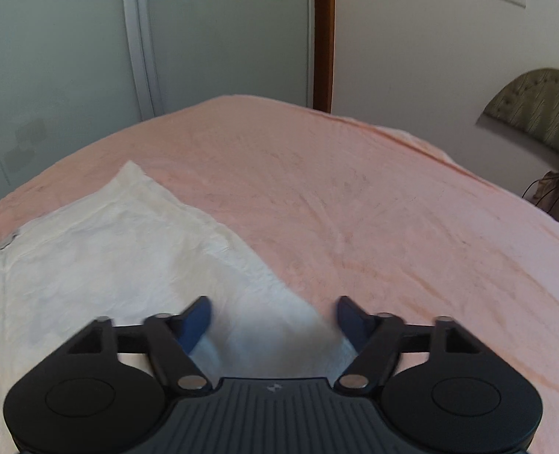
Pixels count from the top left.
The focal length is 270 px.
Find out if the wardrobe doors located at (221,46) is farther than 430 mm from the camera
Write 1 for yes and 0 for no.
1

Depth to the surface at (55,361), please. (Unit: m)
0.049 m.

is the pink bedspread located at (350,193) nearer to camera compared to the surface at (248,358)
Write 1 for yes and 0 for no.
0

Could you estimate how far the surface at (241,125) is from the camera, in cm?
41.0 cm.

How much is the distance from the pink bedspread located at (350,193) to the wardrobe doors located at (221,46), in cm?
86.5 cm.

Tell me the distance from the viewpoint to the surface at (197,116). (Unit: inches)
17.9 in.

